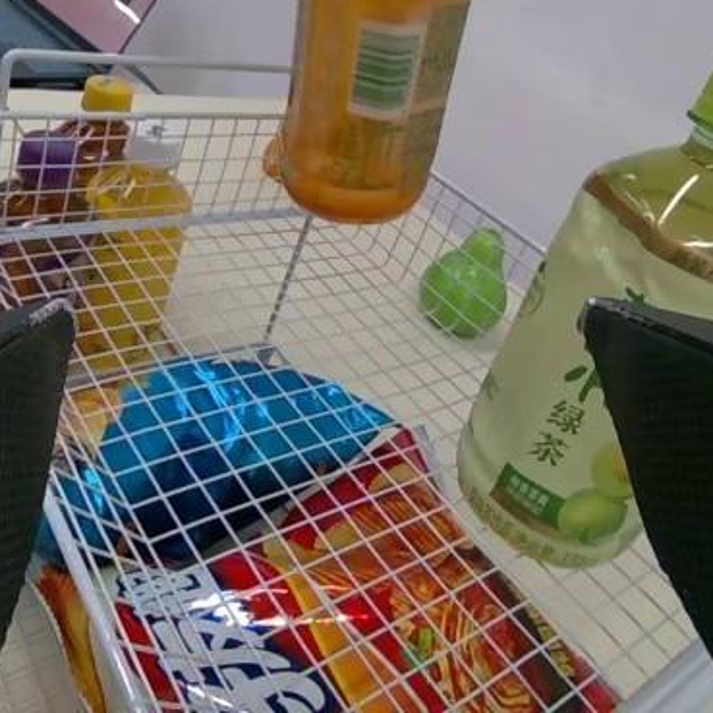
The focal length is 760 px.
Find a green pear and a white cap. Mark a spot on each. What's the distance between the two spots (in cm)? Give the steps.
Green pear: pixel (462, 298), depth ≈ 60.1 cm
White cap: pixel (153, 147), depth ≈ 40.2 cm
Offset across the image ≈ 23.2 cm
Depth offset = 60.1 - 40.2 = 19.9 cm
Total distance = √(offset across the image² + depth offset²) = √(23.2² + 19.9²) = 30.6 cm
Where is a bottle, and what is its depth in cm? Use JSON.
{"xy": [690, 228], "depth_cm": 17.4}
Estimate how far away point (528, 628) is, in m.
0.286
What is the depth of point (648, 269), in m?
0.179
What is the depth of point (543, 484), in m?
0.215
